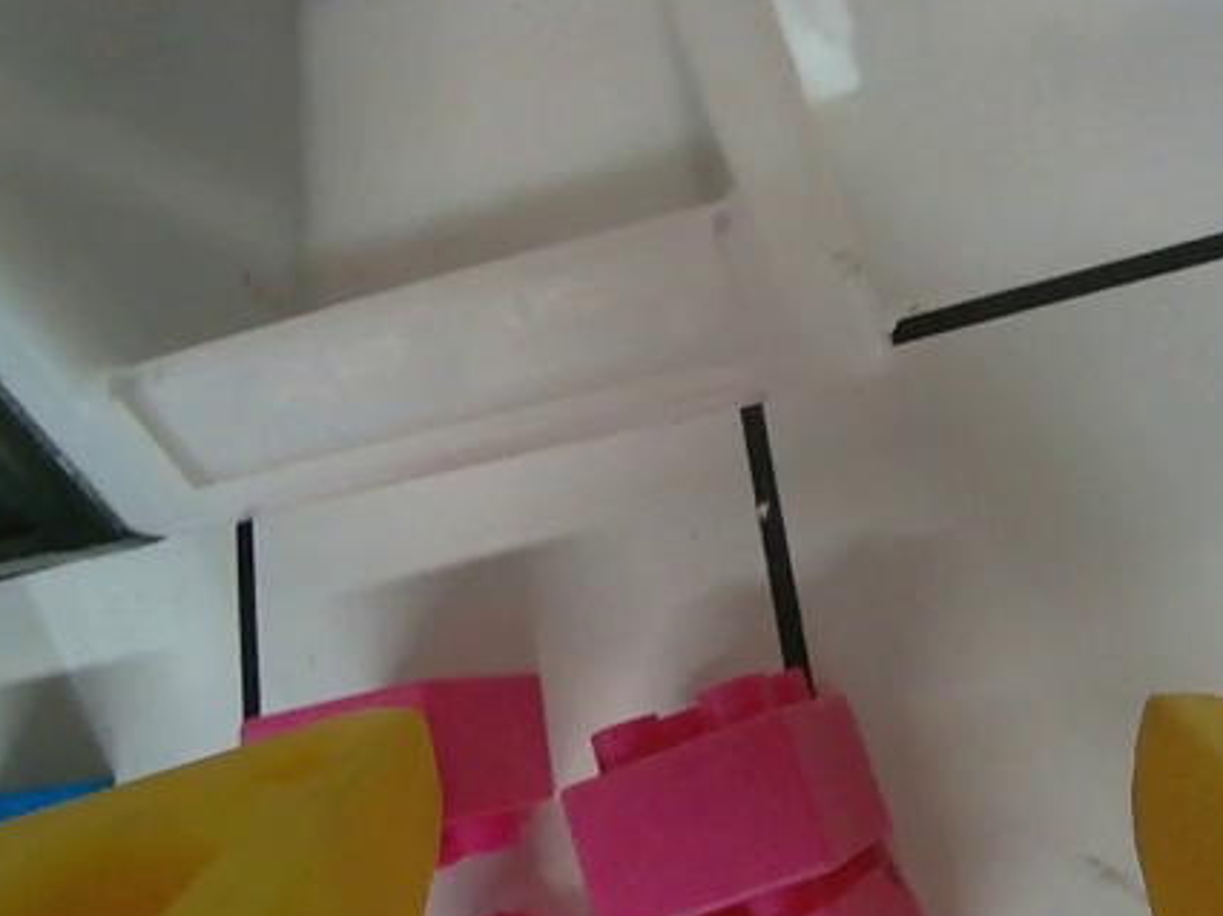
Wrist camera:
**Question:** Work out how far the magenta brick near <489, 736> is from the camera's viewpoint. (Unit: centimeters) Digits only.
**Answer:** 16.3

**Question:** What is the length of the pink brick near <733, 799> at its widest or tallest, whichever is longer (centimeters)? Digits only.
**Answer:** 4.0

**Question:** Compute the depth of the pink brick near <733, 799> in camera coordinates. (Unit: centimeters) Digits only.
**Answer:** 13.5

